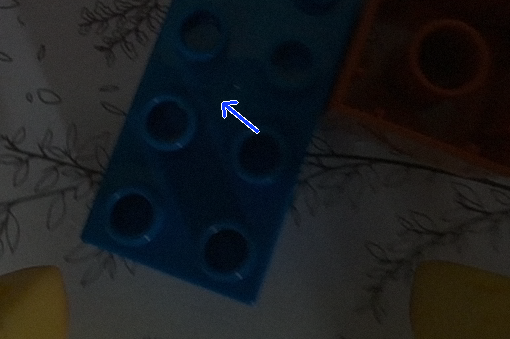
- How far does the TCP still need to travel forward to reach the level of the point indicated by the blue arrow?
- 1.1 centimeters
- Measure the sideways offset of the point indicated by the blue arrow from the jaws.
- left by 0.3 centimeters
